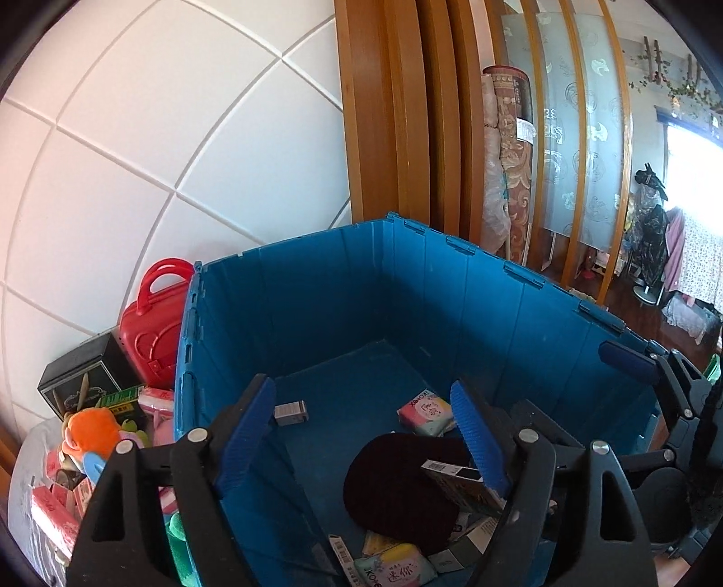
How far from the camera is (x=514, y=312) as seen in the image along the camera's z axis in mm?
323

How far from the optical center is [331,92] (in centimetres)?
56.9

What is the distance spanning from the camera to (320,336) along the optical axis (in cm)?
58.9

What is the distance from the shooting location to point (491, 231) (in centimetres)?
89.8

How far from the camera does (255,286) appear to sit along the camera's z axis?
1.590 feet

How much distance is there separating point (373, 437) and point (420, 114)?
736 millimetres

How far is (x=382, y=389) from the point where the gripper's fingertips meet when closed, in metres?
0.432

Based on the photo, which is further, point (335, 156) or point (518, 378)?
point (335, 156)

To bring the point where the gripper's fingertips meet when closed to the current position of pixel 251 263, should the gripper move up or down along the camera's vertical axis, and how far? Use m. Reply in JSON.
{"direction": "up", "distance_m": 0.110}

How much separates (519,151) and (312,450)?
116.2 centimetres

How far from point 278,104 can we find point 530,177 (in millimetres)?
964

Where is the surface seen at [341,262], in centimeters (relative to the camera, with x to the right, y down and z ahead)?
(-3.8, -8.6, 54.7)

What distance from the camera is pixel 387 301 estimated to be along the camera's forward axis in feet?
2.020

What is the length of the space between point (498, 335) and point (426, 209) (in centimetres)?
47.8

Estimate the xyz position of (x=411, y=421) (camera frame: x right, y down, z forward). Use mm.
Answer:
(84, 191, 426)

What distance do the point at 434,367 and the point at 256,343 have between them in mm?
353

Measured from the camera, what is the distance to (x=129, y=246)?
45.9cm

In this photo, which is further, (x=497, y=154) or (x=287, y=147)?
(x=497, y=154)

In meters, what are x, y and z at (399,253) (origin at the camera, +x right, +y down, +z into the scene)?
(0.075, -0.101, 0.530)

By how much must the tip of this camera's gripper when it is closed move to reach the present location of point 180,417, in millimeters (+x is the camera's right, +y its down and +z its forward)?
(-124, 43, 21)

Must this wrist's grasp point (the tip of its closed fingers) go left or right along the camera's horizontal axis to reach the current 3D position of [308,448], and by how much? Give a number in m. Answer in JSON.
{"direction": "left", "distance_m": 0.091}

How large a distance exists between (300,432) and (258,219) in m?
0.495

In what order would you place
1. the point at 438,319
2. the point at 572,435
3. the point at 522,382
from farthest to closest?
1. the point at 438,319
2. the point at 522,382
3. the point at 572,435

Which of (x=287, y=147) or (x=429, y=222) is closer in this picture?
(x=287, y=147)

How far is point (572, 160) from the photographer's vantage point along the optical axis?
830 millimetres

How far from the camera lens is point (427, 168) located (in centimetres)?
65.9

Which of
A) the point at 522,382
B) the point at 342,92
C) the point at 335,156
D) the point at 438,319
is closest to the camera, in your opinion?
the point at 522,382
